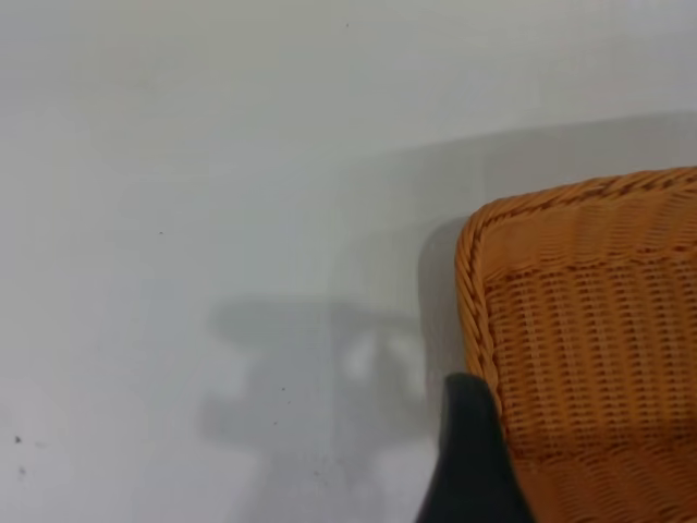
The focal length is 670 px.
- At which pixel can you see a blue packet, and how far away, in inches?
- This image doesn't seem to have a blue packet in it.
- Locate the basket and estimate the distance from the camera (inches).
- [588, 305], 16.4 inches
